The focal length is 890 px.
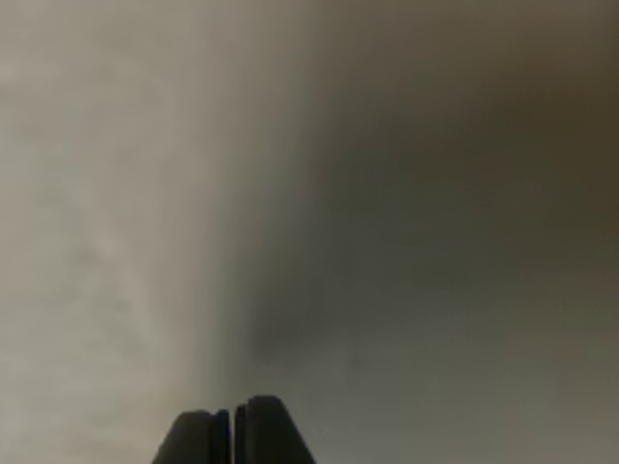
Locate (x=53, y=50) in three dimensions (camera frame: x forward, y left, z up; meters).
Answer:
(0.106, 0.032, 0.023)

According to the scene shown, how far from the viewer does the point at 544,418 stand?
0.416 ft

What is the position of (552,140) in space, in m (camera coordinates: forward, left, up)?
(0.122, -0.032, 0.013)

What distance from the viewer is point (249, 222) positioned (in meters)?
0.114

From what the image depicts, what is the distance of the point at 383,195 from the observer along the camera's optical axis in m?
0.118

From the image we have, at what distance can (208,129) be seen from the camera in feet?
0.366

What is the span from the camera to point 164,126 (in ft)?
0.362

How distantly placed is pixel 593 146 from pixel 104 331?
0.069 meters

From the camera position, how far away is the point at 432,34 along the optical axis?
11.6 centimetres

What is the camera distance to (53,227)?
10.8 centimetres

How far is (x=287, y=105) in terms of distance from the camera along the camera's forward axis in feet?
0.373

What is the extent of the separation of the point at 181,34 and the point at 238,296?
34 millimetres

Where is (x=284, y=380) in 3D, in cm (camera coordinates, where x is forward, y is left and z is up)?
(11.7, 0.4, -1.9)

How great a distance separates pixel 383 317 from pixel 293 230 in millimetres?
17

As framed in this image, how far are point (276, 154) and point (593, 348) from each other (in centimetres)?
5.2

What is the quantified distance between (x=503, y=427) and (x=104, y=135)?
6.6 cm

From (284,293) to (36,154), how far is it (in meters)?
0.036

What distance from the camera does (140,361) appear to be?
4.41 inches
